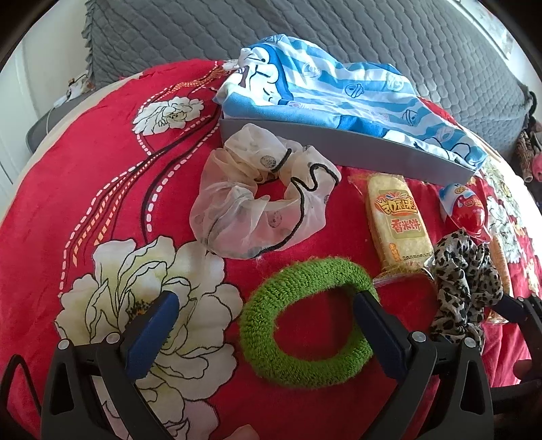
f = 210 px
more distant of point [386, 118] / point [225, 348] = point [386, 118]
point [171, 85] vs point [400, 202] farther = point [171, 85]
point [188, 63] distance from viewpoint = 31 centimeters
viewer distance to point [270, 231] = 11 centimeters
